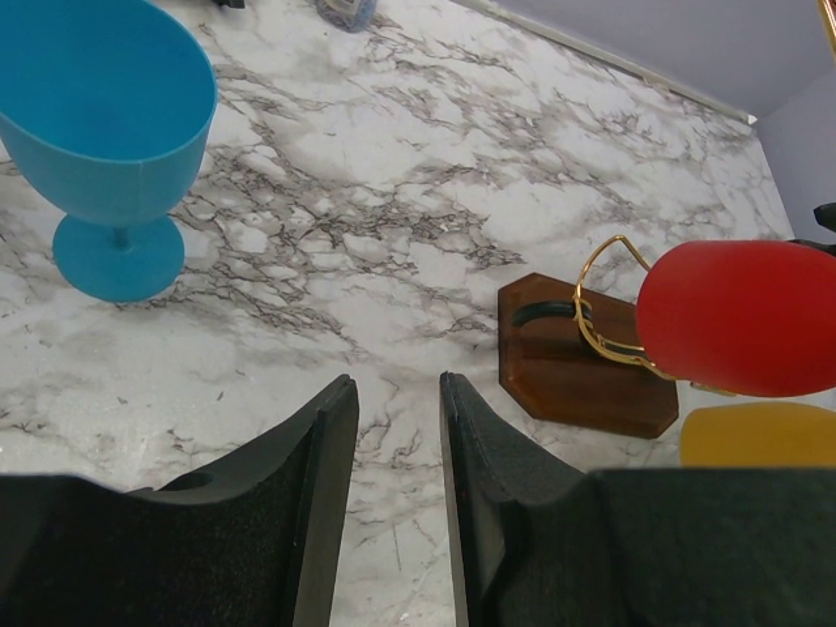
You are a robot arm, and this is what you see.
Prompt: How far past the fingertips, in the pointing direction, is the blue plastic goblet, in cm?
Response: roughly 15.9 centimeters

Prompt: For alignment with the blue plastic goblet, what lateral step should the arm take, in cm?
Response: left 14.1 centimeters

